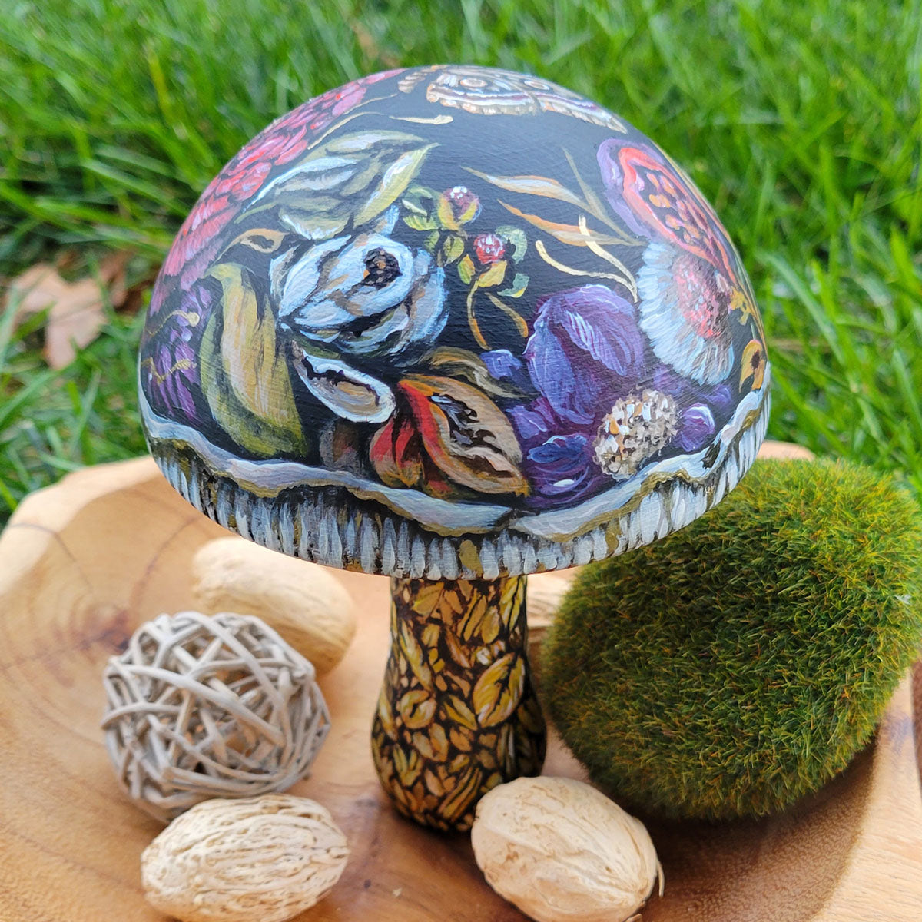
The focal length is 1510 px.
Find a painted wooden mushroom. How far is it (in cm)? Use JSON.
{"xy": [456, 375], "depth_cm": 25.4}
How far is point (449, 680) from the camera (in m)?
0.32
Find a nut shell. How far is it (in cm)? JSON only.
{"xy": [276, 596], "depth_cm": 35.8}
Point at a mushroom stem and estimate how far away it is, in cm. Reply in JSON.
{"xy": [456, 698], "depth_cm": 32.4}
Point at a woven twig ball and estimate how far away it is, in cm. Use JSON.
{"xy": [209, 711], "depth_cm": 31.6}
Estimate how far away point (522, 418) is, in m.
0.25
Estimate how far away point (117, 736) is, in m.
0.32
